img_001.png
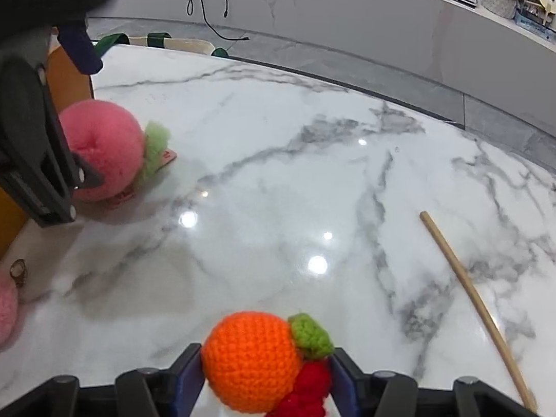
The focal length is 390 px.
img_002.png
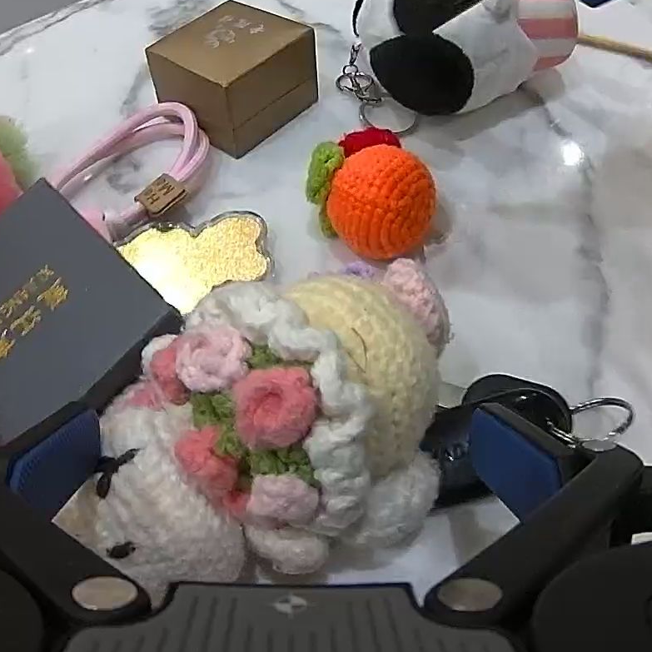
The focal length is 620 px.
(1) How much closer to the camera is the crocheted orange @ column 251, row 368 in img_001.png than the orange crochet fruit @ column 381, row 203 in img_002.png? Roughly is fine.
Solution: 96 mm
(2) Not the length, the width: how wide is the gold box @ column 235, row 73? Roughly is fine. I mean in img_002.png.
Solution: ~66 mm
